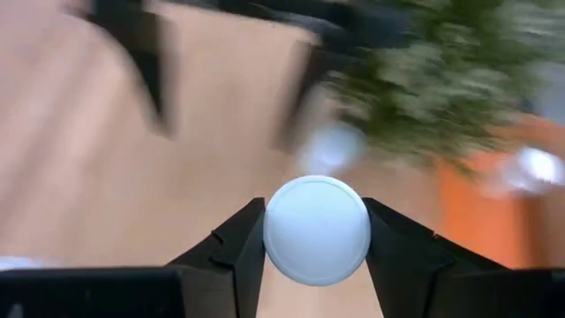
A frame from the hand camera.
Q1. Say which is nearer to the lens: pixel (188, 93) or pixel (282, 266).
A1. pixel (282, 266)

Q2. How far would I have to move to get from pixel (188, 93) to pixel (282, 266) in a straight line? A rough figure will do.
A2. 28 centimeters

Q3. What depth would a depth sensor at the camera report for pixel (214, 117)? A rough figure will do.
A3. 32 centimeters

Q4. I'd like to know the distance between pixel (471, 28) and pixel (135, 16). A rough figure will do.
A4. 19 centimeters

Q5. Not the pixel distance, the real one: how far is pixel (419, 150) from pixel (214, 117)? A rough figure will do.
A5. 21 centimeters

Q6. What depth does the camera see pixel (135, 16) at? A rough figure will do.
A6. 14 centimeters

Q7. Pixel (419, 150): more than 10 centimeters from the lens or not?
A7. yes

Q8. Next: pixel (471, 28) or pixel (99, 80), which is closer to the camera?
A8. pixel (471, 28)

